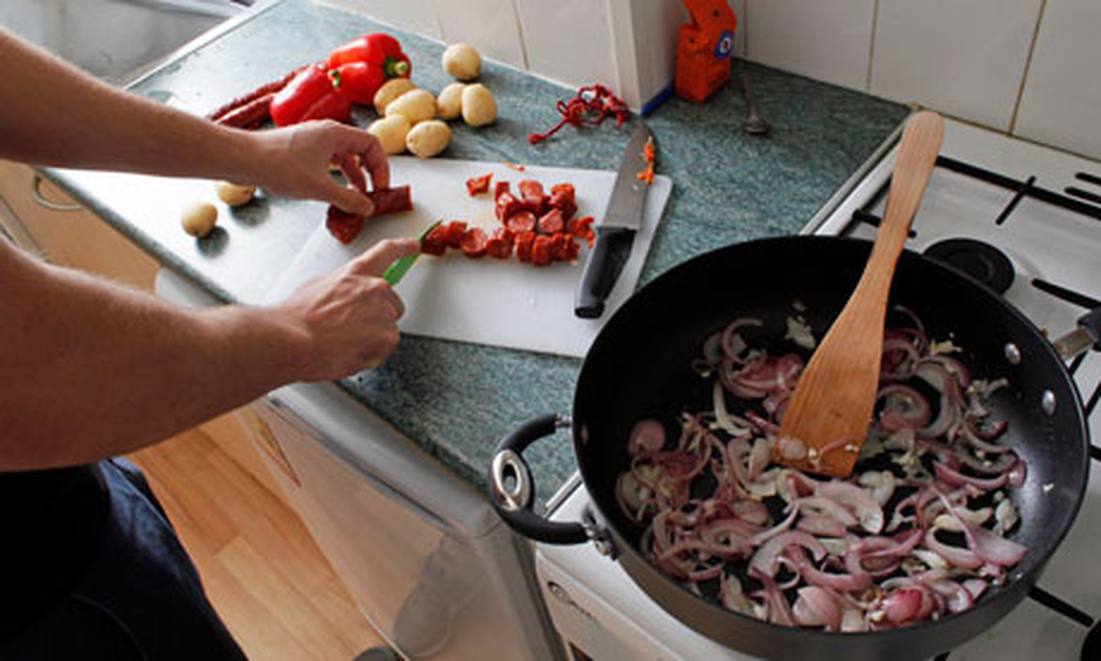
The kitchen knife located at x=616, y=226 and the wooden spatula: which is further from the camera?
The kitchen knife

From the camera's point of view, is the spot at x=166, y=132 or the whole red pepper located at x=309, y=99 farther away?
The whole red pepper located at x=309, y=99

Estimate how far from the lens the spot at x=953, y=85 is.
About 114.8 cm

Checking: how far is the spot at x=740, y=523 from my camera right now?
About 91.3 cm

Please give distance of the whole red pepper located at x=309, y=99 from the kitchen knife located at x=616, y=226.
About 39.9 cm

